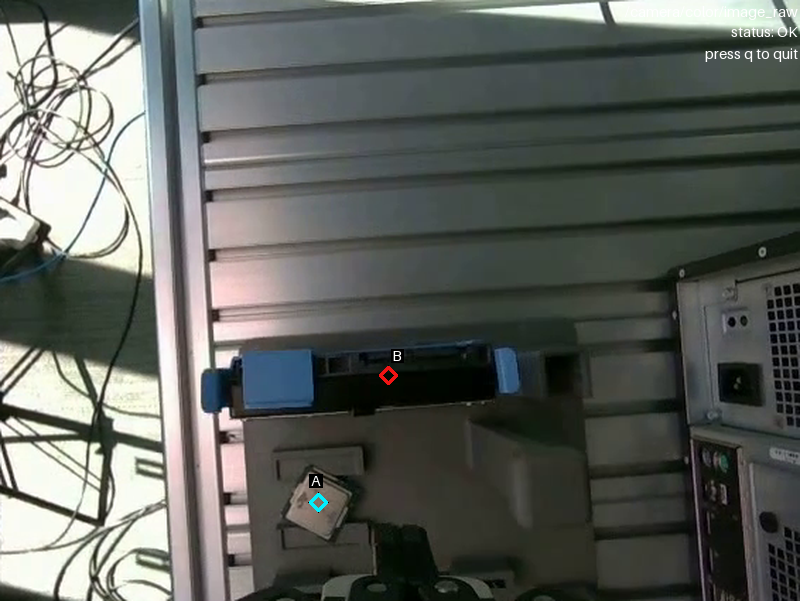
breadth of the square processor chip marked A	4 centimeters
